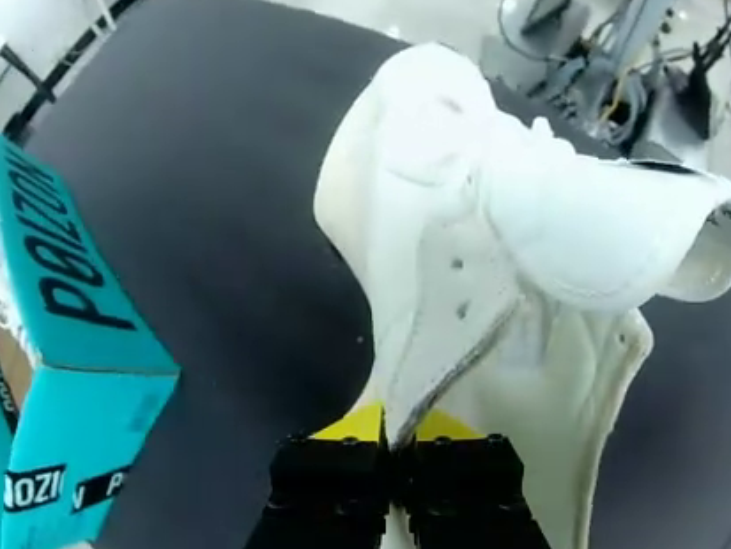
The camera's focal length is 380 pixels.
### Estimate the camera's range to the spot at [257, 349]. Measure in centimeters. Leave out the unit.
30

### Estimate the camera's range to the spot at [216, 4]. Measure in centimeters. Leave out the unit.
45

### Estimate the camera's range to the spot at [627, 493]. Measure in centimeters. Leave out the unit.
22

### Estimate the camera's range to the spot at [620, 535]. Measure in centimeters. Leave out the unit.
21

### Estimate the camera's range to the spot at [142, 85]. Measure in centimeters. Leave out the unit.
42

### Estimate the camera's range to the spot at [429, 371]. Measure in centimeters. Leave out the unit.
11

